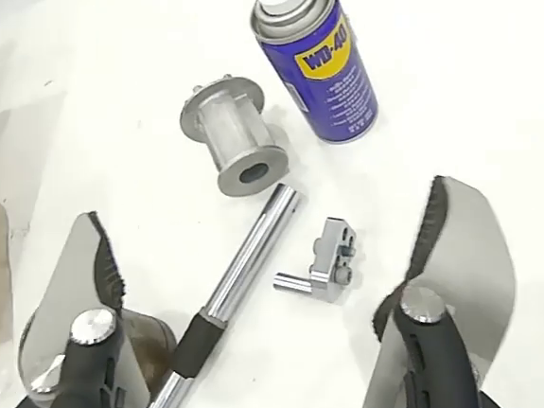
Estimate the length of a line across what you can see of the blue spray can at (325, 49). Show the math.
True size ≈ 4.3 cm
Endpoints: (278, 75), (354, 34)
Size in the image = √((354 - 278)² + (75 - 34)²) = 86 px
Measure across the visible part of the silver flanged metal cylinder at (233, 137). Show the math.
True size ≈ 7.1 cm
Endpoints: (211, 83), (256, 192)
Size in the image = √((256 - 211)² + (192 - 83)²) = 118 px
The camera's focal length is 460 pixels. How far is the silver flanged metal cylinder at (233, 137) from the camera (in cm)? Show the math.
Distance = focal length · true size / size in the image = 460 · 7.1 / 118 = 27.7 cm
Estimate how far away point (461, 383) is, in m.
0.07
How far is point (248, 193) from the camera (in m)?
0.28
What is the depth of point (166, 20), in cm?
42.1
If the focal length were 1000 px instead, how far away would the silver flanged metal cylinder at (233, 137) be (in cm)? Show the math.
Distance = focal length · true size / size in the image = 1000 · 7.1 / 118 = 60.2 cm
